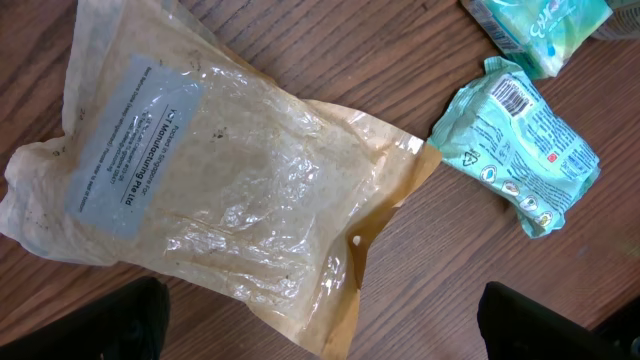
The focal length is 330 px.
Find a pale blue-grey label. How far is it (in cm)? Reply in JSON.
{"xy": [135, 145], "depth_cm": 14.1}
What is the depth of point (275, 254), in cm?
17.7
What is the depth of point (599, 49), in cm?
23.1
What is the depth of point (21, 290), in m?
0.191
